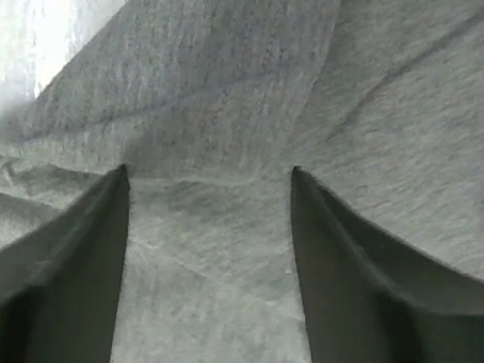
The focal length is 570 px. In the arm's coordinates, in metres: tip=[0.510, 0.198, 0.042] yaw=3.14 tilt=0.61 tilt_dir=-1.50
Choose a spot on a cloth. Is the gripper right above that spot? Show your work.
Cloth: pixel (378, 23)
Where the gripper would land: (210, 170)
Error right in the image: about 0.047 m
Error up in the image: about 0.039 m
Image right, in the arm's axes = (cos(yaw), sin(yaw)) = (cos(3.14), sin(3.14)) = (-1.000, 0.002)
Image up, in the arm's axes = (-sin(yaw), cos(yaw)) = (-0.002, -1.000)
Move = error right * image right + error up * image up = 0.047 * (-1.000, 0.002) + 0.039 * (-0.002, -1.000) = (-0.047, -0.039) m
New position = tip + move = (0.510, 0.198) + (-0.047, -0.039) = (0.463, 0.159) m
Length of the move = sqrt((-0.047)^2 + (-0.039)^2) = 0.061 m
Lined up (within 0.02 m)? 0.061 >= 0.02, so no
